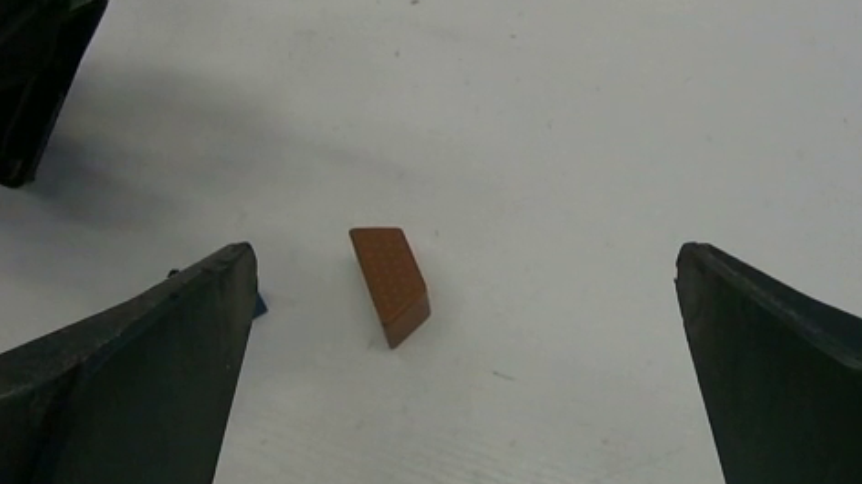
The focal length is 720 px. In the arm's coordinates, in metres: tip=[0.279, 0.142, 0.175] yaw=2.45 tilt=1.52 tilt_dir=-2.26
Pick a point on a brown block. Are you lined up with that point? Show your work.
Brown block: at (384, 254)
Where the gripper would land if lowered straight down: (479, 470)
Gap right in the picture ≈ -0.042 m
Gap up in the picture ≈ 0.086 m
Picture right, in the arm's axes = (cos(yaw), sin(yaw)) = (cos(2.45), sin(2.45)) = (-0.770, 0.638)
Picture up, in the arm's axes = (-sin(yaw), cos(yaw)) = (-0.638, -0.770)
Move = gap right * picture right + gap up * picture up = -0.042 * (-0.770, 0.638) + 0.086 * (-0.638, -0.770) = (-0.023, -0.093) m
Goal = tip + move = (0.279, 0.142) + (-0.023, -0.093) = (0.256, 0.049) m
Distance to move = sqrt((-0.023)^2 + (-0.093)^2) = 0.096 m
Lined up (within 0.02 m)? 0.096 >= 0.02, so no
